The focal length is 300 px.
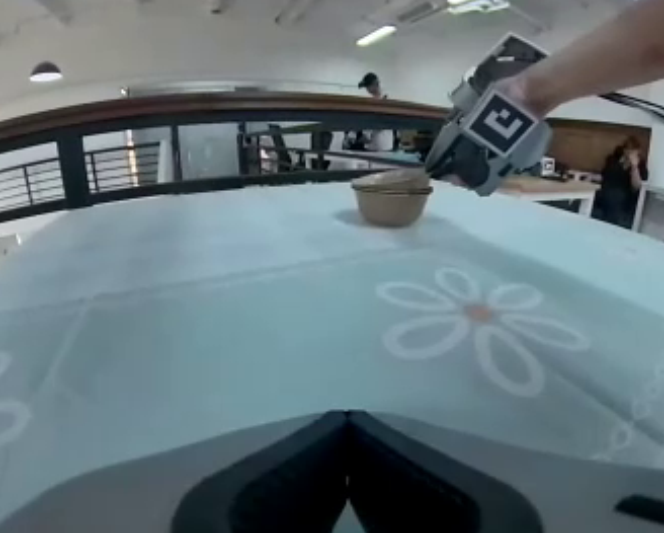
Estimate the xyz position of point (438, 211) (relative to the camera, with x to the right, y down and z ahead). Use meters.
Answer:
(0.185, -0.096, 0.514)

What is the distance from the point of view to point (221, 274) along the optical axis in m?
0.275

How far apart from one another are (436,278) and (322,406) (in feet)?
0.567

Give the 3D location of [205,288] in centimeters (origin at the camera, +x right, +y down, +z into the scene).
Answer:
(-10.6, 1.9, 24.8)

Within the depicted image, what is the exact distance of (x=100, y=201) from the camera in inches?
27.13

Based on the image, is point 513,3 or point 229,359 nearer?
point 229,359

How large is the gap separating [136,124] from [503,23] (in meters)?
5.781

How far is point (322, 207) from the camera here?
1.705ft

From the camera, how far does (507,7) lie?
115.92 inches

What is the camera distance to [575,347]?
170 millimetres

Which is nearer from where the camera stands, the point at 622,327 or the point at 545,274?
the point at 622,327

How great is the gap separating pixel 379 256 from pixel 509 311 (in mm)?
141

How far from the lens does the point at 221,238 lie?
0.370 metres

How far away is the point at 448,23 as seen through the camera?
4537 millimetres

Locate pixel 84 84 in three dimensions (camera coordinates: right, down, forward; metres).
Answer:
(-4.350, -3.168, 4.055)

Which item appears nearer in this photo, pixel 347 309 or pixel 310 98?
pixel 347 309

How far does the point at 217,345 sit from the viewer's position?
181mm

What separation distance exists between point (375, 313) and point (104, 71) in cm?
653.3

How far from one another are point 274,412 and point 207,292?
0.453 feet

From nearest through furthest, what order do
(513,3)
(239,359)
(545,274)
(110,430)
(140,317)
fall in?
(110,430), (239,359), (140,317), (545,274), (513,3)

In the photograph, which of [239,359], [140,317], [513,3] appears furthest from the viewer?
[513,3]

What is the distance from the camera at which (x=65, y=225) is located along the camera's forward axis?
443 mm

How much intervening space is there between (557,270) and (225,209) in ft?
1.620
